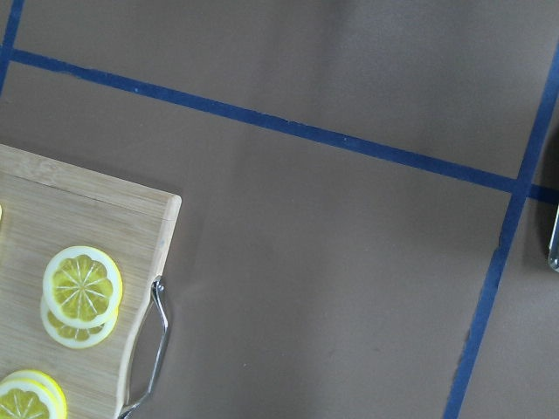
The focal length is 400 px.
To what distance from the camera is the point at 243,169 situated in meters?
0.301

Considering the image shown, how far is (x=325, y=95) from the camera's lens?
0.294 metres

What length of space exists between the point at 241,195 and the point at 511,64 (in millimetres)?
212

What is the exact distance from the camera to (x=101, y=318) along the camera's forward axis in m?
0.290

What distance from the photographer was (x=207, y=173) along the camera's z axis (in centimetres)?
30.4

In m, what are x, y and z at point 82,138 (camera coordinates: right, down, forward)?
(-0.153, -0.054, 0.313)

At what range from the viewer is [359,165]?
29.3 cm

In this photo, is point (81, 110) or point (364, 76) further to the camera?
point (81, 110)

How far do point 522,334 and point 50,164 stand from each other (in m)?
0.362

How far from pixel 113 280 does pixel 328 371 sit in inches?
6.68

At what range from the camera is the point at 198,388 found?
307mm

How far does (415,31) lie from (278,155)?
131 millimetres

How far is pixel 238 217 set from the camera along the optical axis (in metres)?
0.302

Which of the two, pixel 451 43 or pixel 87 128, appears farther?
pixel 87 128

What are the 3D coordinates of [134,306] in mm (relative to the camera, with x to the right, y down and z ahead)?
(-106, 72, 294)

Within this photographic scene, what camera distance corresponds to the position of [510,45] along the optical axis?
11.07 inches

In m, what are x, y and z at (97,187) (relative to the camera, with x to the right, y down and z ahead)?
(-0.134, -0.015, 0.296)

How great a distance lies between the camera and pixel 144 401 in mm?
311

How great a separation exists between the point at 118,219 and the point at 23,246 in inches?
3.04

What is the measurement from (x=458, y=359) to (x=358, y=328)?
7.3cm
